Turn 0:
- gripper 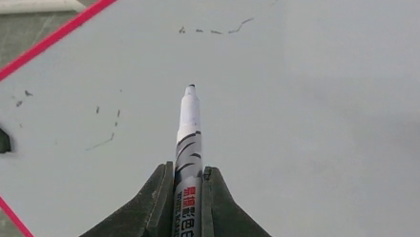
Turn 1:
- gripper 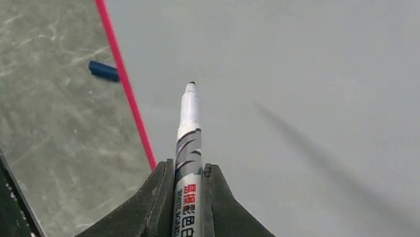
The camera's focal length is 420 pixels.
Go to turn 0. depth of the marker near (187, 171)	138 millimetres
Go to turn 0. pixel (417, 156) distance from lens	262 millimetres
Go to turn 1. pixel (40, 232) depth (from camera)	403 millimetres
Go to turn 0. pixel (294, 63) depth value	256 millimetres
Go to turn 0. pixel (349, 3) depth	244 millimetres
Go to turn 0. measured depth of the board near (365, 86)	255 millimetres
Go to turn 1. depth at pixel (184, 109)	169 millimetres
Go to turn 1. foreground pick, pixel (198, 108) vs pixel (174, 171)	pixel (174, 171)
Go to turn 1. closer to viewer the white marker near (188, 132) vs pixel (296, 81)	the white marker near (188, 132)
